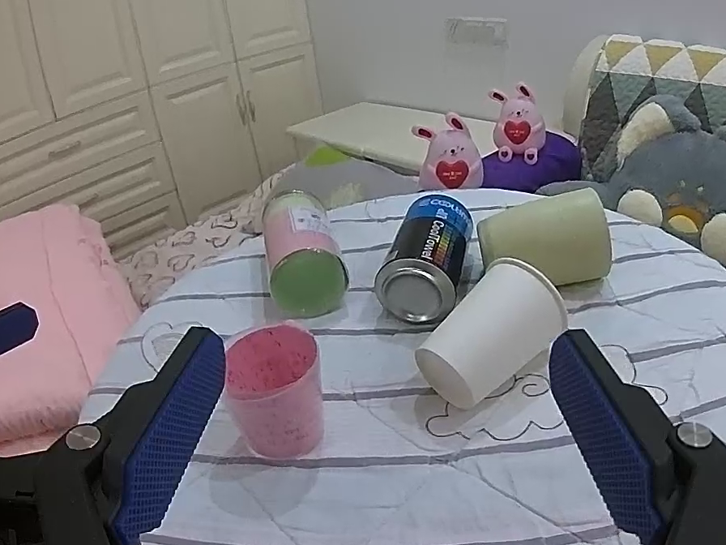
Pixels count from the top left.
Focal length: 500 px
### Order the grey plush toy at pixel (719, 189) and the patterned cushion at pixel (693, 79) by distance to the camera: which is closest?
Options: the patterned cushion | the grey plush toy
the grey plush toy

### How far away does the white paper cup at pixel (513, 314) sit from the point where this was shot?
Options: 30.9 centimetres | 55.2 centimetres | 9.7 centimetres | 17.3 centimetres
30.9 centimetres

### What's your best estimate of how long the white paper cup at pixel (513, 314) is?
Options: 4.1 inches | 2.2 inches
4.1 inches

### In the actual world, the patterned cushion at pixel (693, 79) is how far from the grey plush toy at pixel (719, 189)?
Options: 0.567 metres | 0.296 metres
0.296 metres

